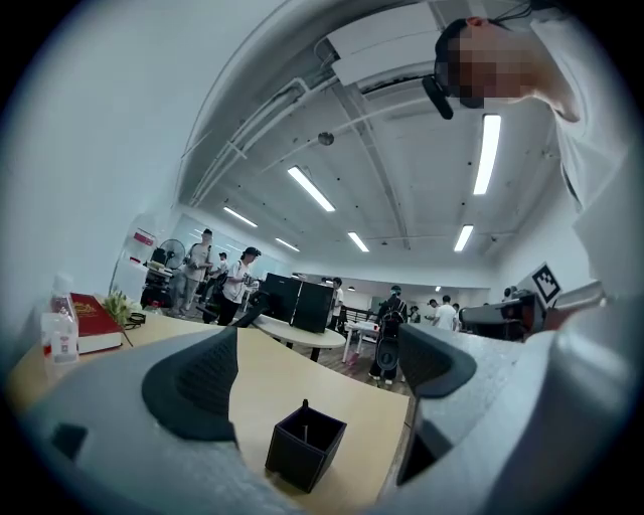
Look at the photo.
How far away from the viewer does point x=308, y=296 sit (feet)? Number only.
5.0
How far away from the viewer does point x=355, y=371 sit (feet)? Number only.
7.3
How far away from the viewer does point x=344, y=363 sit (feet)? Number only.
8.3
